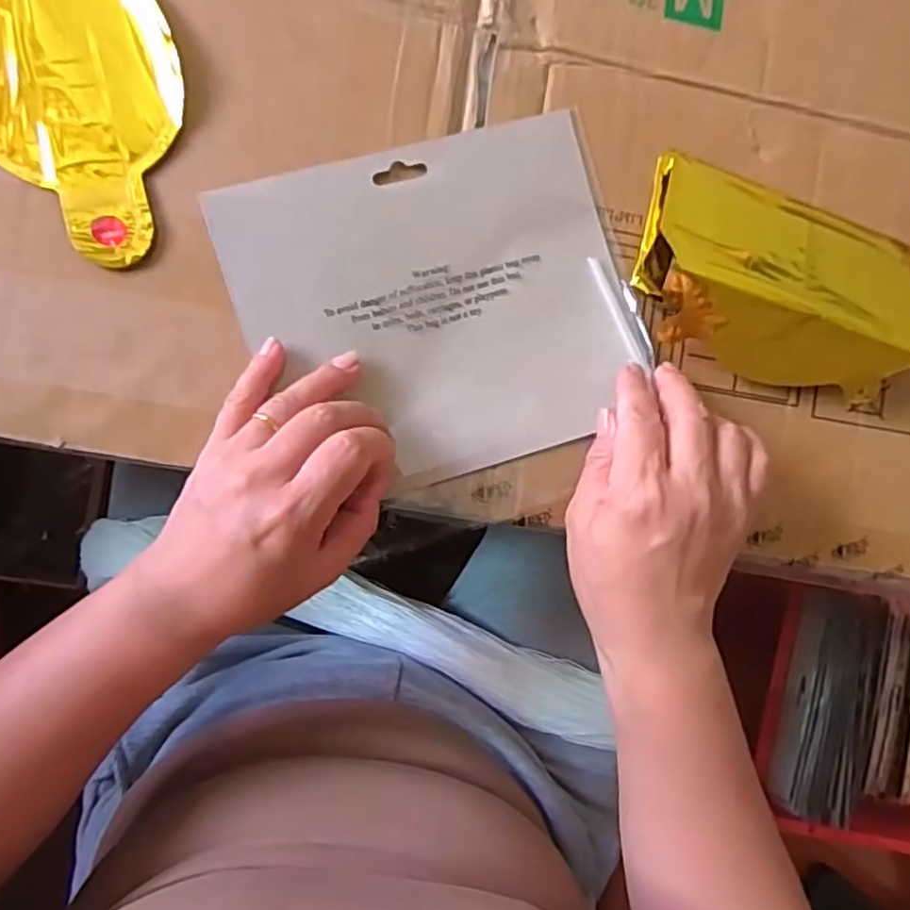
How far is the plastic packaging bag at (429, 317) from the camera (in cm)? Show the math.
Endpoints: (249, 350), (610, 237)
True size ≈ 19.1 cm
Size in the image = √((610 - 249)² + (350 - 237)²) = 378 px
Focal length ≈ 680 px
Depth = focal length × true size / size in the image = 680 × 19.1 / 378 = 34.4 cm
